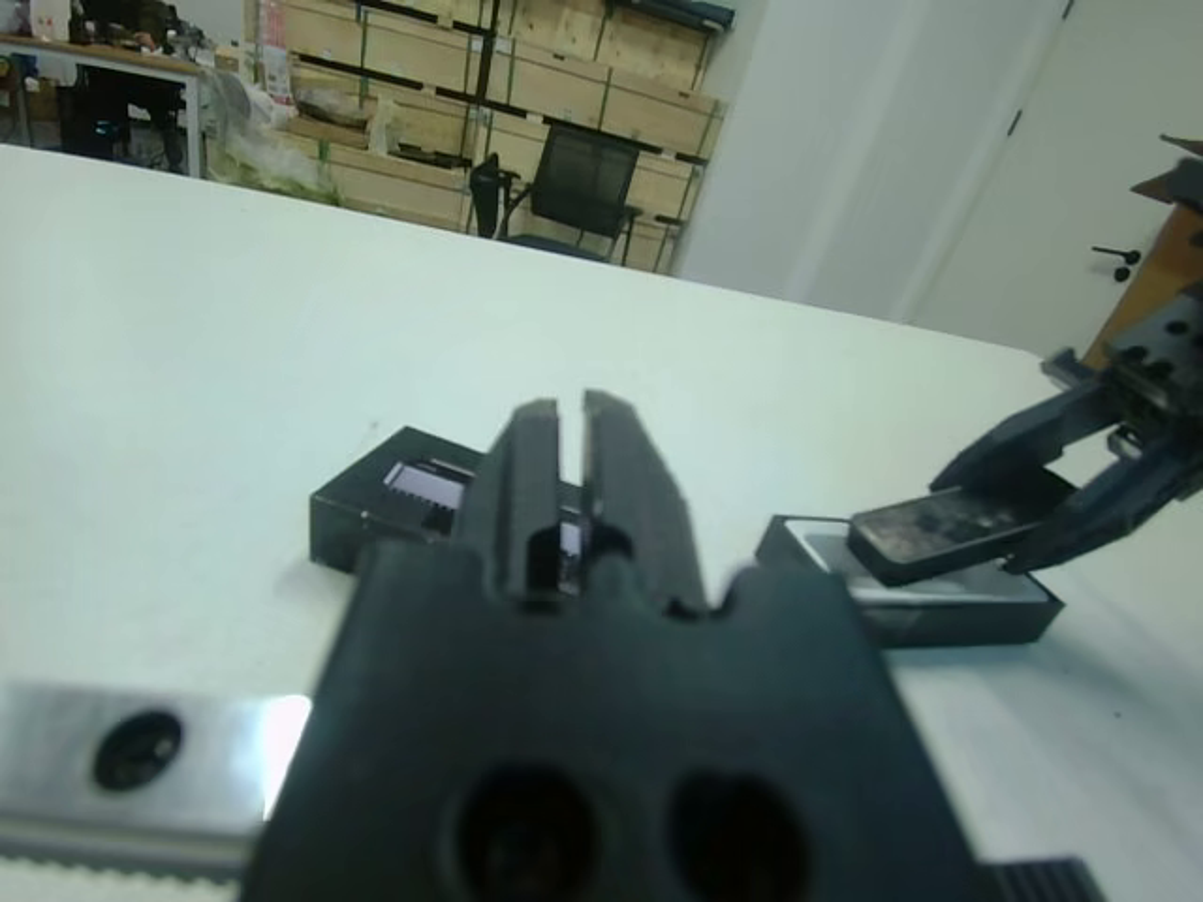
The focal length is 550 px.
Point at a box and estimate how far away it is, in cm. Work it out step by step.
Position in the image: (980, 606)
Endpoints: (756, 552), (1039, 636)
Size in pixels = sqrt((1039 - 756)^2 + (636 - 552)^2) = 295 px
Actual size ≈ 11.9 cm
Distance from the camera = focal length * actual size / size in pixels = 550 * 11.9 / 295 = 22.2 cm
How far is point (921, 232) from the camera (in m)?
2.556
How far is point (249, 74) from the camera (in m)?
2.409
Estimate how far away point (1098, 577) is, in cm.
28.6
